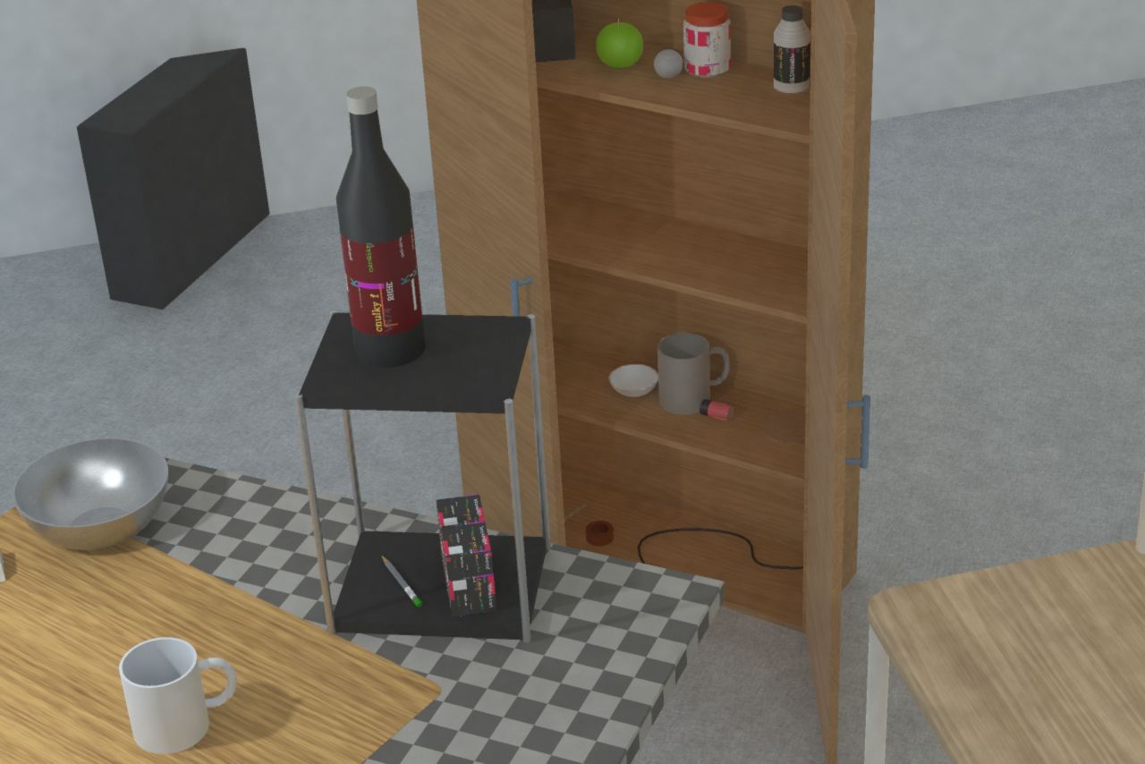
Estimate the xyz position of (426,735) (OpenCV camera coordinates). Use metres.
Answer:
(-0.154, 0.373, 2.185)

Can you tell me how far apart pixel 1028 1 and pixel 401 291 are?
313.9cm

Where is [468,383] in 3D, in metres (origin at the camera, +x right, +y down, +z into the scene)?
(-0.109, 0.001, 2.169)

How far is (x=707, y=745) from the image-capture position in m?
3.184

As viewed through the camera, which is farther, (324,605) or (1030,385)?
(1030,385)

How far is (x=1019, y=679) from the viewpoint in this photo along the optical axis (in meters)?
2.591

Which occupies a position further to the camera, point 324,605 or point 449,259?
point 449,259

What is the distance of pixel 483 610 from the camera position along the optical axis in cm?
232.5

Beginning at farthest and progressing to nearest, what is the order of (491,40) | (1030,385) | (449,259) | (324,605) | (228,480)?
(1030,385)
(449,259)
(491,40)
(228,480)
(324,605)

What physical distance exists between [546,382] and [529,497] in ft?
0.915

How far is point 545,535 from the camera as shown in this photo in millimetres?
2434

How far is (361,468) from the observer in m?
3.857

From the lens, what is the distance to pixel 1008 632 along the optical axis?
8.748ft

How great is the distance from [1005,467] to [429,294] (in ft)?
4.261

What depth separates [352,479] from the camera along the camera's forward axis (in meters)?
2.424

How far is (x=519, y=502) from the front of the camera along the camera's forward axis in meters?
2.202

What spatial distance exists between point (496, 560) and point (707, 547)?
122.0cm
